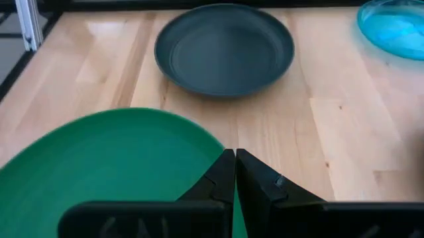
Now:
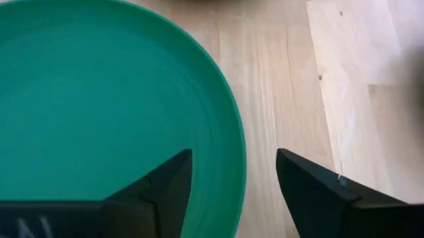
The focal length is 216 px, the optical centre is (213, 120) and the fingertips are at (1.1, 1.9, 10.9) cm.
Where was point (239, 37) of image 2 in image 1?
[254, 129]
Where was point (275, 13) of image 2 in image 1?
[283, 108]
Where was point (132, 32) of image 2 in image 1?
[171, 131]
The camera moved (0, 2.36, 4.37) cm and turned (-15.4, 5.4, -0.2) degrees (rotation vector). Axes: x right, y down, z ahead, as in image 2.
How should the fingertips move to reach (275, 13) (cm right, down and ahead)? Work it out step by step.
Same point in image 1: (283, 108)
Lens distortion: small
Without the rotation = (283, 108) rotated by (15.4, -5.4, 0.2) degrees = (264, 49)
Disparity in y = 49 - 13 = 36 px
Pixels from centre = 49 - 120 = -71 px
Depth = (focal length * move down - pixels from centre * move ahead) / disparity = (216 * 2.36 - (-71) * 4.37) / 36 = (509.76 - (-310.27)) / 36 = 820.03 / 36 = 22.8 cm
Right of the camera ≈ 6.6 cm
Down from the camera ≈ -11.5 cm
Offset = (right, down, depth) - fingertips = (6.6, -11.5, 22.8) - (1.1, 1.9, 10.9) = (5.5, -13.4, 11.9) cm
Would the fingertips close on that exact spot? no
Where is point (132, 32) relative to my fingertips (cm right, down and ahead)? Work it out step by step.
Same point in image 1: (171, 131)
Lens distortion: small
Without the rotation = (171, 131) rotated by (15.4, -5.4, 0.2) degrees = (148, 71)
Disparity in y = 71 - 32 = 39 px
Pixels from centre = 71 - 120 = -49 px
Depth = (focal length * move down - pixels from centre * move ahead) / disparity = (216 * 2.36 - (-49) * 4.37) / 39 = (509.76 - (-214.13)) / 39 = 723.89 / 39 = 18.6 cm
Right of the camera = (x - centre x) * depth / focal length = (132 - 213) * 18.6 / 216 = -7.0 cm
Down from the camera = (y - centre y) * depth / focal length = (32 - 120) * 18.6 / 216 = -7.6 cm
Offset = (right, down, depth) - fingertips = (-7.0, -7.6, 18.6) - (1.1, 1.9, 10.9) = (-8.1, -9.5, 7.7) cm
Would the fingertips close on that exact spot? no
